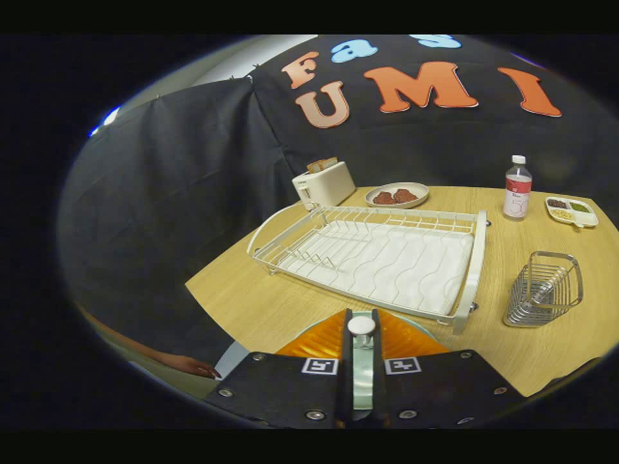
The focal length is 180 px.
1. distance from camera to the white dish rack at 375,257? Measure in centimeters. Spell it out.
thirty-five centimetres
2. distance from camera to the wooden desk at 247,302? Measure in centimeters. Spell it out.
thirty-nine centimetres
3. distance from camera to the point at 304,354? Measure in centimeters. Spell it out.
eight centimetres
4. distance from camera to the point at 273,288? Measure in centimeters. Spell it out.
forty centimetres
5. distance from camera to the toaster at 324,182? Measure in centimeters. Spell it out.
fifty-nine centimetres
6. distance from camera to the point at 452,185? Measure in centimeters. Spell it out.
forty-nine centimetres
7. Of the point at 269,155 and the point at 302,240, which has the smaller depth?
the point at 302,240
